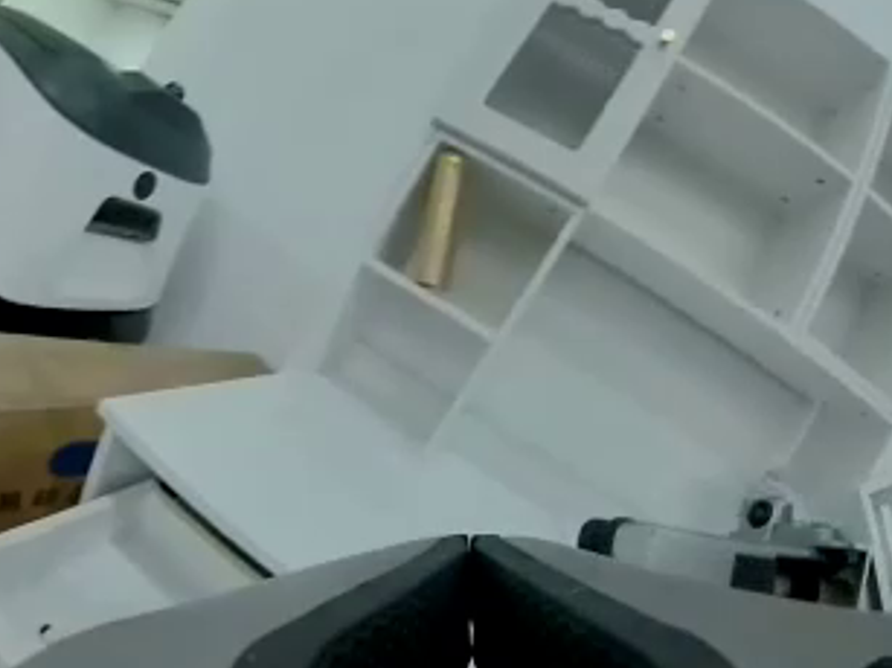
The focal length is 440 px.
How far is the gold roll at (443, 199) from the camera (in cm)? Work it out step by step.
Real span ≈ 24.2 cm
Edges: (425, 285), (455, 149)
Apparent span = √((455 - 425)² + (285 - 149)²) = 139 px
Distance = focal length · real span / apparent span = 440 · 24.2 / 139 = 76.6 cm
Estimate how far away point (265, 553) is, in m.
0.349
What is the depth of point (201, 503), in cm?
35.8
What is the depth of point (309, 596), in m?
0.072
